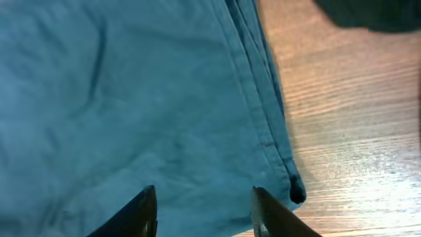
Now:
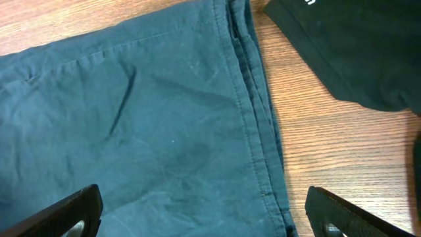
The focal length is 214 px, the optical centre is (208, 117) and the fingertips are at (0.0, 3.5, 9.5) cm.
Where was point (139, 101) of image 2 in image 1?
[115, 56]
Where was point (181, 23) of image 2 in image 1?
out of view
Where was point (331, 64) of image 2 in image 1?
out of view
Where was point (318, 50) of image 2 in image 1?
out of view
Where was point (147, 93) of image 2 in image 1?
[122, 45]
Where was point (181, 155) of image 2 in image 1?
[170, 112]
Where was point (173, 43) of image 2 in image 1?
out of view
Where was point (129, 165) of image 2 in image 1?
[115, 129]
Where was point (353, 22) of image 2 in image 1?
out of view
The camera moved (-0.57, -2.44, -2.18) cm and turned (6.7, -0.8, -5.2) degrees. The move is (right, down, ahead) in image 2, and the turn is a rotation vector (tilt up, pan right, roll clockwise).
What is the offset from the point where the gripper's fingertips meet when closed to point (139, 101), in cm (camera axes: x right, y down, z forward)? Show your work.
Match in image 1: (115, 56)
Lens distortion: small
With the camera's turn undone = (115, 56) rotated by (-6.7, 0.8, 5.2) degrees = (126, 75)
Shift in y = 75 - 101 = -26 px
Pixels from centre = 75 - 117 = -42 px
Depth = (focal length * move down - pixels from centre * move ahead) / shift = (214 * (-2.44) - (-42) * (-2.18)) / (-26) = (-522.16 - 91.56) / (-26) = -613.72 / (-26) = 23.6 cm
Right of the camera = (x - centre x) * depth / focal length = (139 - 208) * 23.6 / 214 = -7.6 cm
Down from the camera = (y - centre y) * depth / focal length = (101 - 117) * 23.6 / 214 = -1.8 cm
From the fingertips = (right, down, depth) - fingertips = (-7.6, -1.8, 23.6) - (0.0, 3.5, 9.5) = (-7.6, -5.3, 14.1) cm
Between the fingers? no
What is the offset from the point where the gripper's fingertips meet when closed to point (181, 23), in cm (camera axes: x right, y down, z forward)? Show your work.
Match in image 1: out of view, so can't triangulate
Depth by eye ~ 21.8 cm
Right of the camera = (x - centre x) * depth / focal length = (181 - 208) * 21.8 / 214 = -2.8 cm
Down from the camera = (y - centre y) * depth / focal length = (23 - 117) * 21.8 / 214 = -9.6 cm
From the fingertips = (right, down, depth) - fingertips = (-2.8, -9.6, 21.8) - (0.0, 3.5, 9.5) = (-2.8, -13.1, 12.3) cm
Between the fingers? no
